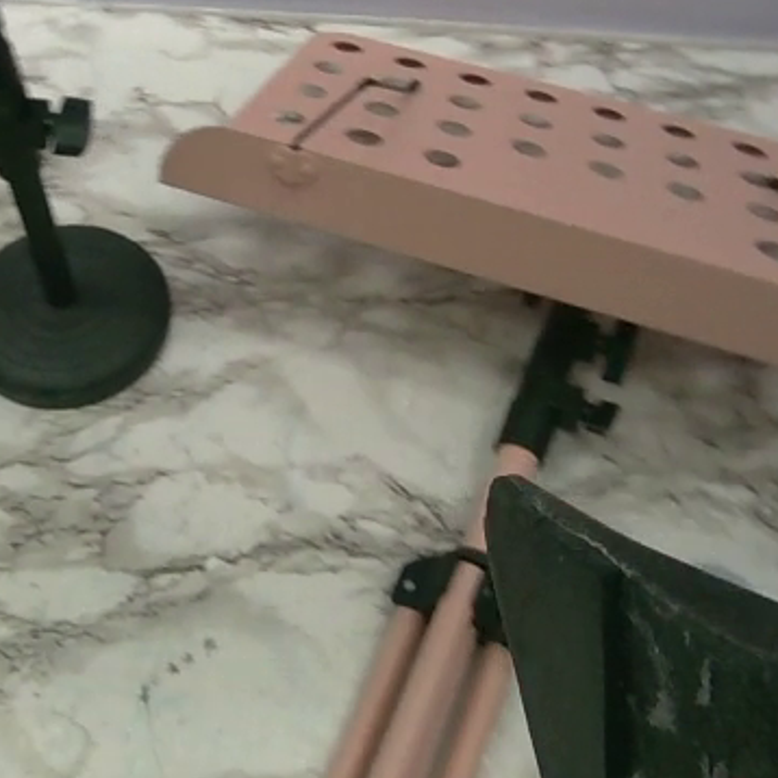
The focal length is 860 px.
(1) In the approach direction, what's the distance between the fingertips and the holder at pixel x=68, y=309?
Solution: 0.236 m or so.
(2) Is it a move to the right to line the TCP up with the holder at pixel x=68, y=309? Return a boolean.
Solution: false
